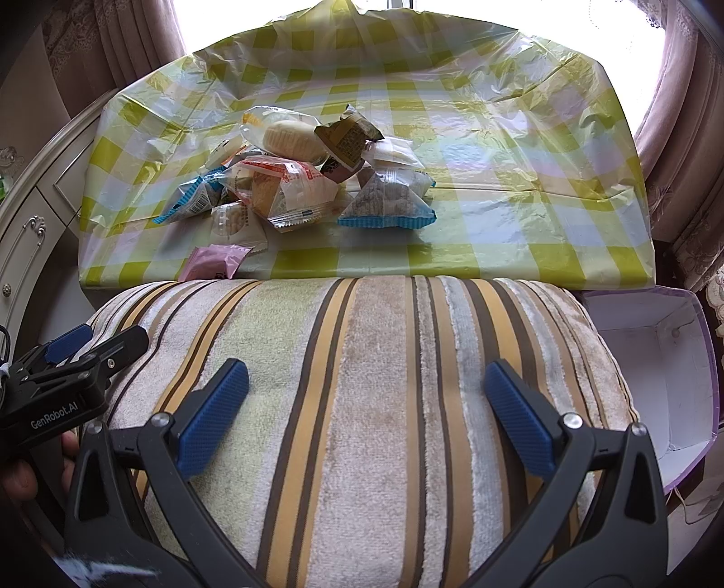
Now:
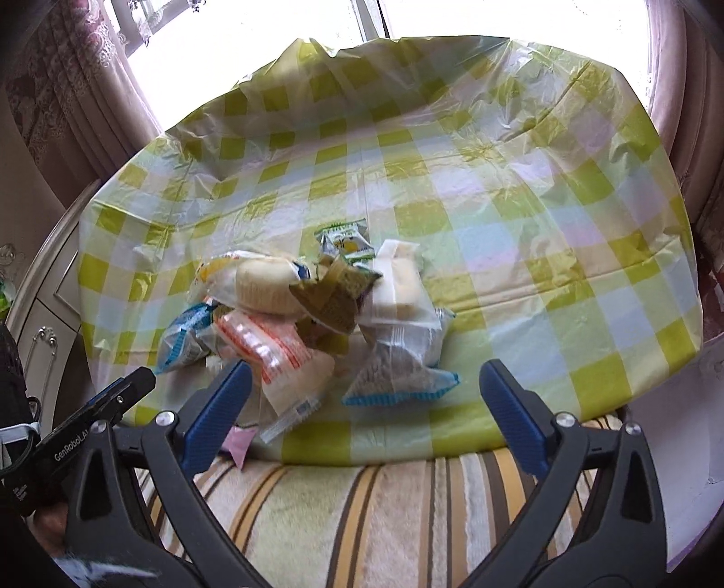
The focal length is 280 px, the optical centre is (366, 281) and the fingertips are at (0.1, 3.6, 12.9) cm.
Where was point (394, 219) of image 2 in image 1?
[392, 131]
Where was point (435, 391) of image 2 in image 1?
[416, 218]
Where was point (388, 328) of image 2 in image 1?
[384, 167]
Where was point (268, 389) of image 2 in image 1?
[285, 186]
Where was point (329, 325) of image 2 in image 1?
[340, 158]
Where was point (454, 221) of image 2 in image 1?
[441, 139]
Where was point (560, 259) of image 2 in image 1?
[524, 176]
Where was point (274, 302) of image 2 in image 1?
[296, 147]
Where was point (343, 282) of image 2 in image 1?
[360, 123]
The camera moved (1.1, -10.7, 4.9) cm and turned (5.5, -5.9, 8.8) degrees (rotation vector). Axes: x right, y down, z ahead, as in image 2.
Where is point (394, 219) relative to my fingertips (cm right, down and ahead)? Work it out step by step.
In image 1: (392, 131)
Lens distortion: too large to triangulate
Depth by eye ≈ 30.1 cm
Right of the camera ≈ 3.1 cm
Down from the camera ≈ -6.9 cm
Offset = (right, down, depth) − fingertips = (3.1, -6.9, 30.1) − (0.1, 3.6, 12.9) = (3.0, -10.5, 17.2) cm
Would closing now pinch that exact spot? no
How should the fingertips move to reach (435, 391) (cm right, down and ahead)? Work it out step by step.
In image 1: (416, 218)
Lens distortion: too large to triangulate
Depth by eye ≈ 16.5 cm
Right of the camera ≈ 4.5 cm
Down from the camera ≈ 7.0 cm
Offset = (right, down, depth) − fingertips = (4.5, 7.0, 16.5) − (0.1, 3.6, 12.9) = (4.4, 3.4, 3.6) cm
Would closing now pinch that exact spot? no
